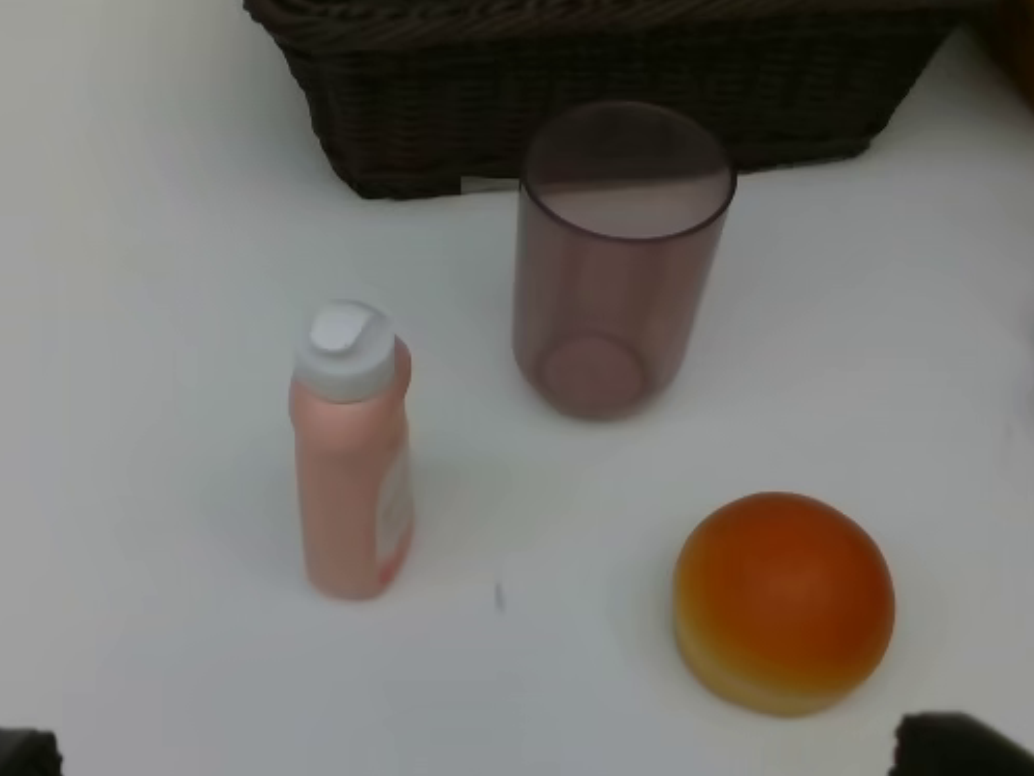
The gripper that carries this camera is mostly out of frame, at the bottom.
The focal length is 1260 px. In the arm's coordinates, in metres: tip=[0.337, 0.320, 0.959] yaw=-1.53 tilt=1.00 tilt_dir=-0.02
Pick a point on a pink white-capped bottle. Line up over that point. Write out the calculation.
Pink white-capped bottle: pixel (349, 459)
Where the gripper would land: below the image
Offset right in the image ≈ -0.011 m
Offset up in the image ≈ 0.153 m
Image right, in the arm's axes = (cos(yaw), sin(yaw)) = (cos(-1.53), sin(-1.53)) = (0.041, -0.999)
Image up, in the arm's axes = (-sin(yaw), cos(yaw)) = (0.999, 0.041)
Move = offset right * image right + offset up * image up = -0.011 * (0.041, -0.999) + 0.153 * (0.999, 0.041) = (0.152, 0.017) m
Target = tip + move = (0.337, 0.320) + (0.152, 0.017) = (0.489, 0.337) m
Distance to move = sqrt(0.152^2 + 0.017^2) = 0.153 m
Already lined up (within 0.02 m)? 0.153 >= 0.02, so no
